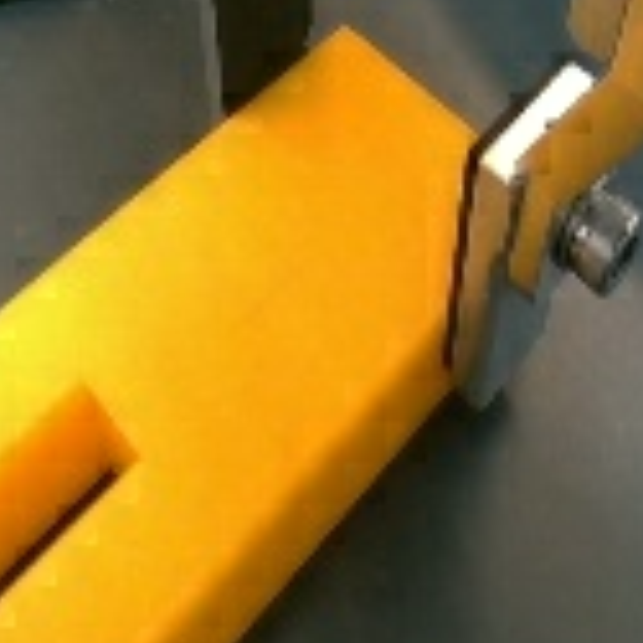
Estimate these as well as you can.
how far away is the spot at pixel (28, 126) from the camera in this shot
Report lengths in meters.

0.177 metres

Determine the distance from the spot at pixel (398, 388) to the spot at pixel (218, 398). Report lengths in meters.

0.027 metres

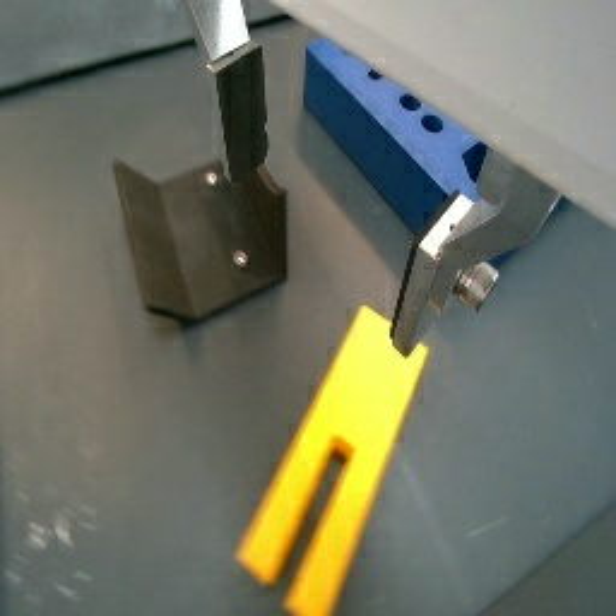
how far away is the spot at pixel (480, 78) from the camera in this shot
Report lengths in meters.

0.063 metres

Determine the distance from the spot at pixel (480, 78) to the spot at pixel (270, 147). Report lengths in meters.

0.328 metres

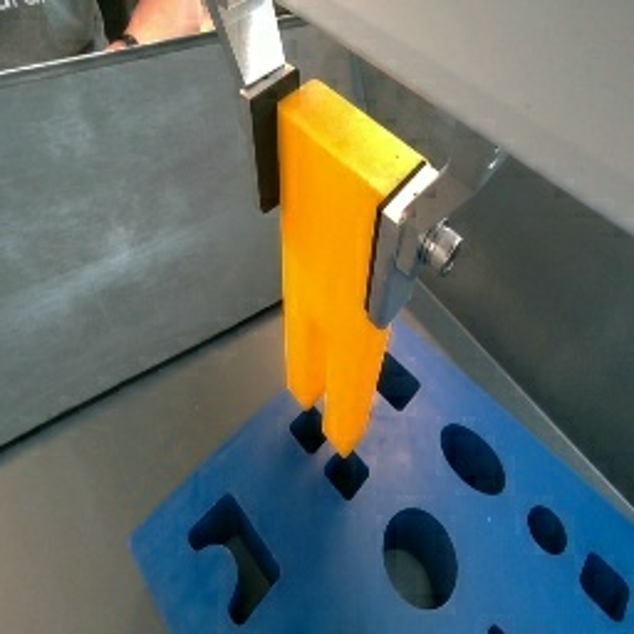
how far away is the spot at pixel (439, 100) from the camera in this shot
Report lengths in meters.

0.076 metres

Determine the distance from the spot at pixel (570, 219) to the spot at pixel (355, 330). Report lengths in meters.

0.243 metres

